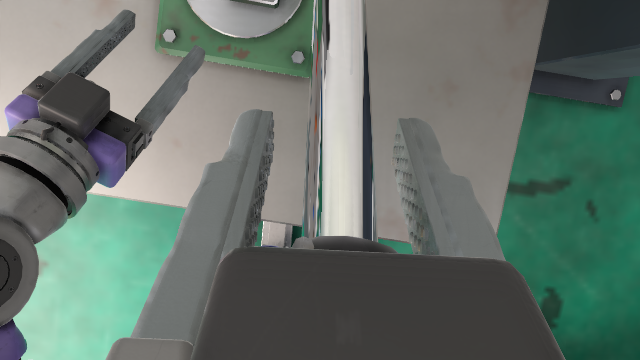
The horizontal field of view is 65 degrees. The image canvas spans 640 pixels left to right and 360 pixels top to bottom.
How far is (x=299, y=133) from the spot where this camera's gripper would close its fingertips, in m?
0.434

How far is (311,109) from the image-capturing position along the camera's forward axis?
4.75 inches

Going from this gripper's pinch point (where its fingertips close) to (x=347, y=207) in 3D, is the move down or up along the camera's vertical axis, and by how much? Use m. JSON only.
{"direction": "down", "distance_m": 0.020}

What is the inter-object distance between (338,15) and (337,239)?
72 millimetres

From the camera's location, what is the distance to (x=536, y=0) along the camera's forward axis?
0.578 m

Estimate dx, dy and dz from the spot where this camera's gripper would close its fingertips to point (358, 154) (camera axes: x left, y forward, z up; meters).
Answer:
(-0.004, -0.060, -0.009)

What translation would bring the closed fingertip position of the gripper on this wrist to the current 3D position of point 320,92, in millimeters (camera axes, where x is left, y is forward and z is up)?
(5, -47, 7)

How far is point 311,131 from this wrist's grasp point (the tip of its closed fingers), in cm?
5.3

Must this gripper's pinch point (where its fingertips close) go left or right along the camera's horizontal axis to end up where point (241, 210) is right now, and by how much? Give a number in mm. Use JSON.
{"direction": "left", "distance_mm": 22}

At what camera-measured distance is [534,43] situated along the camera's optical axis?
23.05 inches

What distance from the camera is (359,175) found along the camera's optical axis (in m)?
0.105

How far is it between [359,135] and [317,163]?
0.47 inches

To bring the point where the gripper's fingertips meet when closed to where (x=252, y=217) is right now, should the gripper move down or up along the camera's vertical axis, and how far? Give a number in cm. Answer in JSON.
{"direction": "down", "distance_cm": 2.3}

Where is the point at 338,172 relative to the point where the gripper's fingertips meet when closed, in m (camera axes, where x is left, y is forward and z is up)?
(0.001, -0.064, -0.013)

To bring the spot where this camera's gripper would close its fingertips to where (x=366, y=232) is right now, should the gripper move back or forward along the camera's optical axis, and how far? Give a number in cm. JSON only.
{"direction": "back", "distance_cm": 7.0}

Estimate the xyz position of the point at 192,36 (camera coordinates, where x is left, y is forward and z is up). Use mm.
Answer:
(143, 557, 160)

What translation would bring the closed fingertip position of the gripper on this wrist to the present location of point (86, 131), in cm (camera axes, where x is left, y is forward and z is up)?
(16.4, 17.2, 1.9)

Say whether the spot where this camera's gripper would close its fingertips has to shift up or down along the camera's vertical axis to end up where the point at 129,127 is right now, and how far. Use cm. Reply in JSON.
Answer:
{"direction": "up", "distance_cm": 2.4}

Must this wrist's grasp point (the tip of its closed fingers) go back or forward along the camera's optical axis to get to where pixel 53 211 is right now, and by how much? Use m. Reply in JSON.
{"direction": "forward", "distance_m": 0.146}
